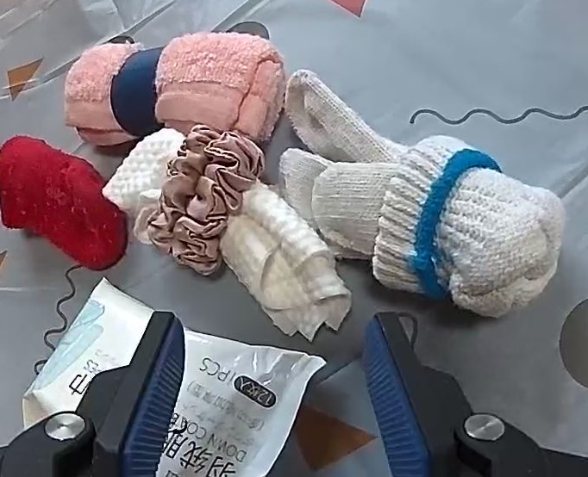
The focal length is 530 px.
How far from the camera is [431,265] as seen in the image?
14.3 centimetres

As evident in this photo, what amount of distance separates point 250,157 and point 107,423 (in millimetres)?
127

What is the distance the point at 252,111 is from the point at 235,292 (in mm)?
72

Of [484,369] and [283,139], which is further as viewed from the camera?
[283,139]

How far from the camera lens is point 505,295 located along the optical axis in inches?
5.30

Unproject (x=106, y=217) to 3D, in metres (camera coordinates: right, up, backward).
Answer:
(-0.087, 0.009, -0.235)

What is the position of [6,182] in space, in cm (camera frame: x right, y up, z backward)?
(-15.0, 2.6, -24.6)

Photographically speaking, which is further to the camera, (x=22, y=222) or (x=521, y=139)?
(x=22, y=222)

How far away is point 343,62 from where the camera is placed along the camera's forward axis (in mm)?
230

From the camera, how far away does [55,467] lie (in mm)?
67

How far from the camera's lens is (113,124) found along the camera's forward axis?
0.797ft

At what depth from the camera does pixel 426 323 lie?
0.176 meters

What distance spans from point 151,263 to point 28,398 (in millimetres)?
84

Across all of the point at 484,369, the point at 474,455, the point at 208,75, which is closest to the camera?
the point at 474,455

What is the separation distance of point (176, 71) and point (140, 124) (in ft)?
0.118

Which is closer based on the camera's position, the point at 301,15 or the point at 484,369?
the point at 484,369

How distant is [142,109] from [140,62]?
23 mm

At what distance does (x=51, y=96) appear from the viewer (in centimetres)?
31.3

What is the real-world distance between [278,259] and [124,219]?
0.316ft

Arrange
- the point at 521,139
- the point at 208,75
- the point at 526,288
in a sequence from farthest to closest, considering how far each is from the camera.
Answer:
the point at 208,75
the point at 521,139
the point at 526,288

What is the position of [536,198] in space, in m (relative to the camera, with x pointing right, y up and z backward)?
(0.068, 0.010, -0.138)

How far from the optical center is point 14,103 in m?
0.318

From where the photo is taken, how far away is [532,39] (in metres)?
0.195
